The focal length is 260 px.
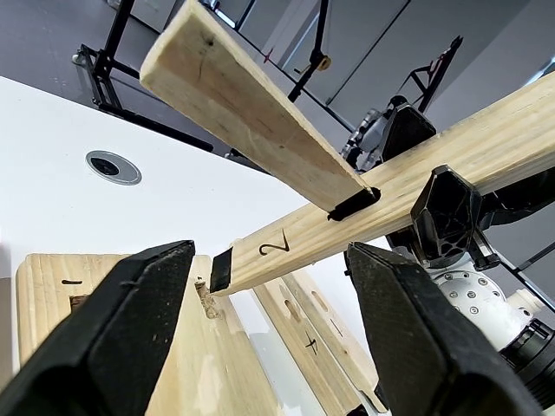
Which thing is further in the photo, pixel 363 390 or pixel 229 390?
pixel 363 390

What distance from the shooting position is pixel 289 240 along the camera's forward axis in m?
0.182

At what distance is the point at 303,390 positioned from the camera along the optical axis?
254 mm

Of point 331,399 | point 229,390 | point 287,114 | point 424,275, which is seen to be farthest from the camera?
point 331,399

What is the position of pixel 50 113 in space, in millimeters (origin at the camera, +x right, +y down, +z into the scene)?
(-264, -133, 306)

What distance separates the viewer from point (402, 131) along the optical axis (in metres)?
0.147

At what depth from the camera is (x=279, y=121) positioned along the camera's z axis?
98 mm

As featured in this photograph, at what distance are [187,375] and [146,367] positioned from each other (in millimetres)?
117

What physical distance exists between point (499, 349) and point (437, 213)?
6.97 inches

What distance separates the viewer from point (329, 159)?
120 millimetres

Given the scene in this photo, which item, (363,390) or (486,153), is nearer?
(486,153)

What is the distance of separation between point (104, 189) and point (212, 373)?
8.47 inches

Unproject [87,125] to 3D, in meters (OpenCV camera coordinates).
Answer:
(-0.239, -0.128, 0.332)

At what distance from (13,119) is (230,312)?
0.294 metres

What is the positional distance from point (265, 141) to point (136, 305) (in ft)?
0.235

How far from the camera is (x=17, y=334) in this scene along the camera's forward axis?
0.150 metres

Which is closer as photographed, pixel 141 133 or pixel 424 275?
pixel 424 275

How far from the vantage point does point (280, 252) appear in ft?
0.602

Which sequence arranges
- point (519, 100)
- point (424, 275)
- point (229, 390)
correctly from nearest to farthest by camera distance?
point (424, 275) < point (519, 100) < point (229, 390)

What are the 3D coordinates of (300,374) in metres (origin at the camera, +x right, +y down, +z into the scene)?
(0.023, 0.148, 0.265)

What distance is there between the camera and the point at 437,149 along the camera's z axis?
14.2 centimetres

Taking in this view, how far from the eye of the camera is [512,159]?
4.81 inches

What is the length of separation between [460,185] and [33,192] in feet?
0.996
